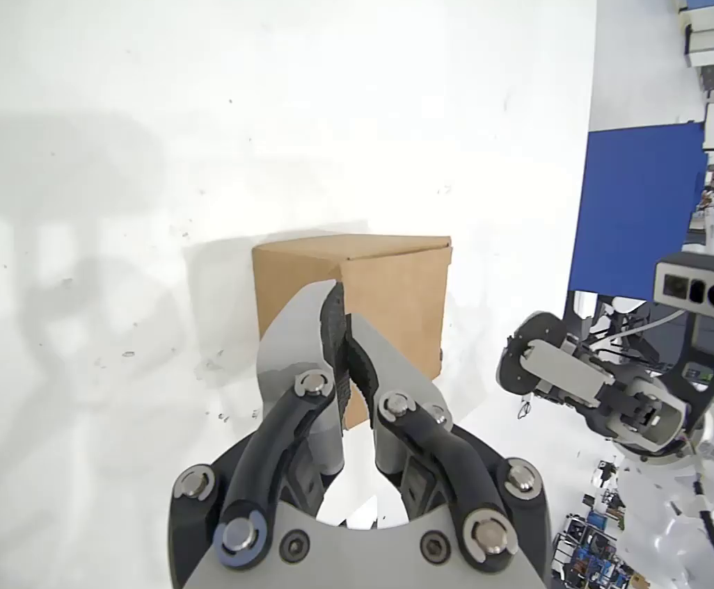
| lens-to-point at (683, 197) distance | 41.5 in |
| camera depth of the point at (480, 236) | 14.5 in |
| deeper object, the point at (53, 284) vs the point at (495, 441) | the point at (495, 441) |
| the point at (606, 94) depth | 103.7 in |
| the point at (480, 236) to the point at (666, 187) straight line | 47.7 in |
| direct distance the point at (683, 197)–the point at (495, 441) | 76.0 in |
